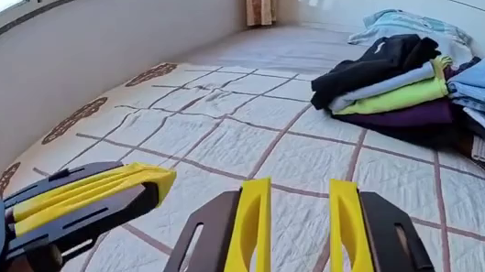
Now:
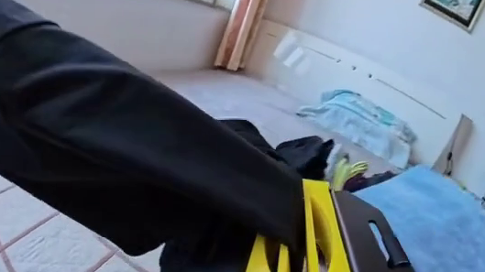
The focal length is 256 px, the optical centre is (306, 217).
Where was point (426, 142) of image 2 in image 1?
[482, 40]
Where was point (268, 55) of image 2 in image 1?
[295, 1]
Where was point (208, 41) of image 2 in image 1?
[235, 5]
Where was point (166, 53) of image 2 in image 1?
[199, 29]
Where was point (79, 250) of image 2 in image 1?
[202, 194]
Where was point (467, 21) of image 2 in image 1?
out of view
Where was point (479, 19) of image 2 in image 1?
out of view
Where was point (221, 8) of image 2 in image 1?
out of view
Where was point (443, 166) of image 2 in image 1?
out of view
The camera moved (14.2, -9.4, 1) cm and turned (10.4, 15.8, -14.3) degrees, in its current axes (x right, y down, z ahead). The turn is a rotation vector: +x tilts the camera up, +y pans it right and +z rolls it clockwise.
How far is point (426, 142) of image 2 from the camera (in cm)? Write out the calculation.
In image 1: (482, 40)
Lens distortion: too large to triangulate
Depth ≈ 188.1 cm
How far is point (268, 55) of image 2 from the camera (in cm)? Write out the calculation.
In image 1: (295, 1)
Lens distortion: too large to triangulate
Depth ≈ 188.0 cm
